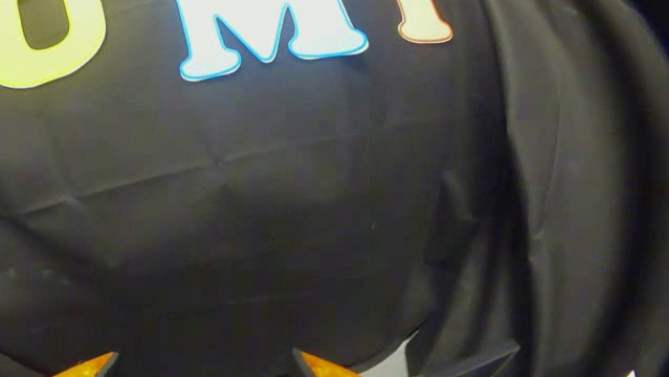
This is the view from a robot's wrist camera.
**Question:** How far is the black cloth wall at pixel column 202, row 201 from me, looking through this camera? Roughly is fine.
**Answer:** 63 cm

**Question:** Under 150 cm from the camera, the point at column 468, row 40? Answer yes or no.
**Answer:** Yes

**Question:** distance camera the point at column 237, row 51
Roughly is fine.
**Answer:** 57 cm

**Question:** Identify the one closer to the camera: the point at column 382, row 181 or the point at column 107, row 115.
**Answer:** The point at column 107, row 115

